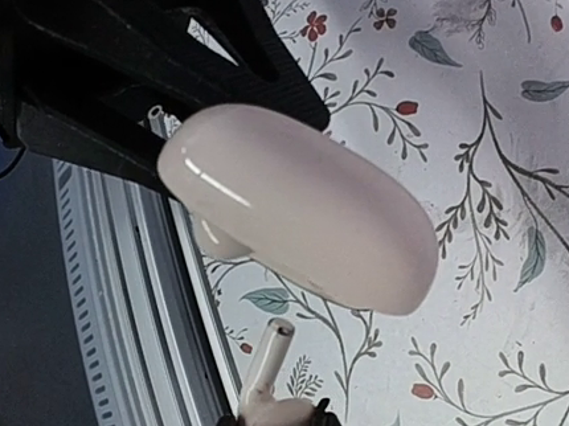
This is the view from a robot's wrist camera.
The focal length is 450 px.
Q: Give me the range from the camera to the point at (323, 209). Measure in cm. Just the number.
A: 6.6
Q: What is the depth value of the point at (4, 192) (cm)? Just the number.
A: 51.8
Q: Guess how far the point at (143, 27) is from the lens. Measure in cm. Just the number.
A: 8.7
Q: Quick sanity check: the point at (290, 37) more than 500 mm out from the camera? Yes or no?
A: no
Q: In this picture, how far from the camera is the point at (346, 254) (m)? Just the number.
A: 0.067
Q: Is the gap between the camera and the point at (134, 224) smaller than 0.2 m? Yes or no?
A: no
